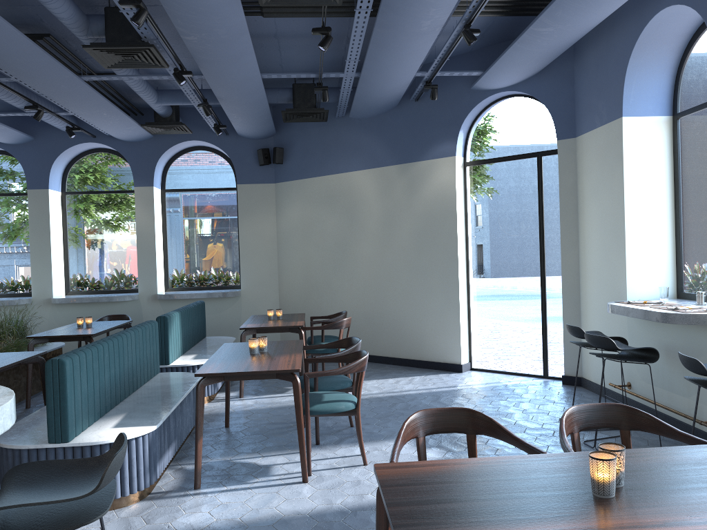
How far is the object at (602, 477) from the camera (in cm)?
184.2
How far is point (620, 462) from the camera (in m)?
1.880
